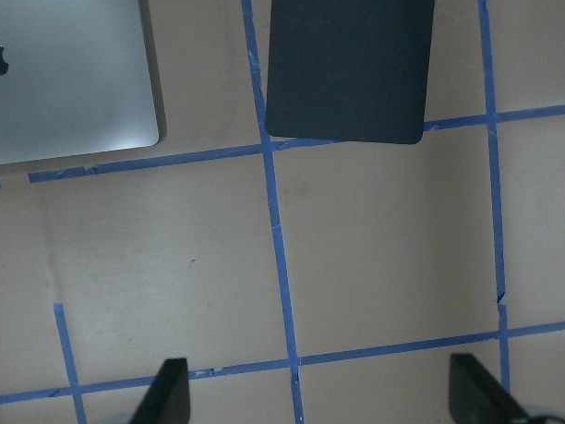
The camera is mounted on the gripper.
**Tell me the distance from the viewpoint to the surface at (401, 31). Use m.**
0.436 metres

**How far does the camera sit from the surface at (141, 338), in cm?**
47.6 centimetres

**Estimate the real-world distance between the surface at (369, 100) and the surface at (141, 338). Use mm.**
357 millimetres

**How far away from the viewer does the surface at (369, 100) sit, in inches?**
17.5 inches

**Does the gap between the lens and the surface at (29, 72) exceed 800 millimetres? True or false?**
false

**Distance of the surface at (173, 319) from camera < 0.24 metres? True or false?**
false

